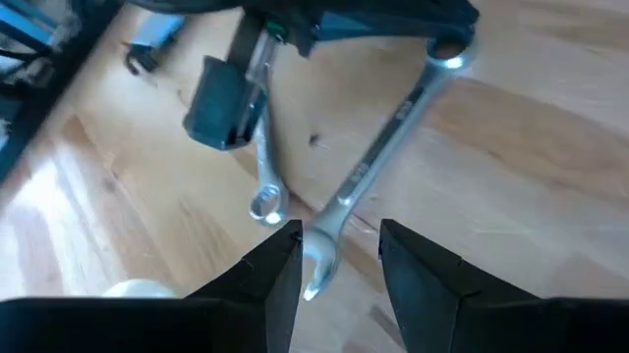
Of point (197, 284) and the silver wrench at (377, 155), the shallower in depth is the silver wrench at (377, 155).
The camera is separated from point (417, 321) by 8 cm.
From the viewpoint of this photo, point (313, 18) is 13 cm away.
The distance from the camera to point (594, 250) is 10 cm.
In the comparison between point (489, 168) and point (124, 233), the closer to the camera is point (489, 168).
